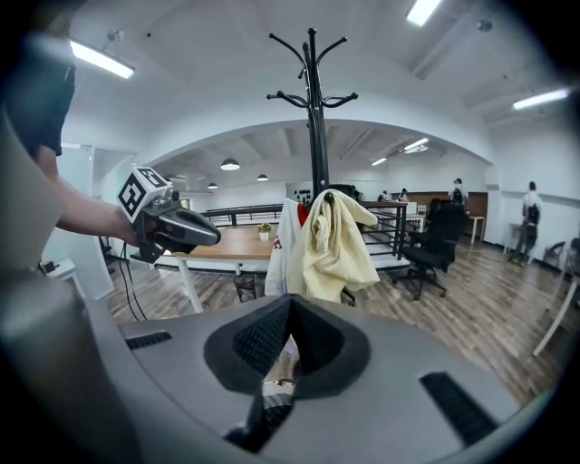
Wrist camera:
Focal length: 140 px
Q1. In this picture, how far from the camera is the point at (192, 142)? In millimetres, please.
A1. 1631 mm

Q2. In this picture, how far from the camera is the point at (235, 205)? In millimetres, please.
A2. 6878 mm

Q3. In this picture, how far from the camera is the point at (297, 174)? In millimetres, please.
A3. 6450 mm

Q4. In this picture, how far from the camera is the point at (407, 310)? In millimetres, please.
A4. 988 mm

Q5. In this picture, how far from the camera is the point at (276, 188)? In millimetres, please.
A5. 6683 mm

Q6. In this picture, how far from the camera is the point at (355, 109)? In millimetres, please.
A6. 1395 mm

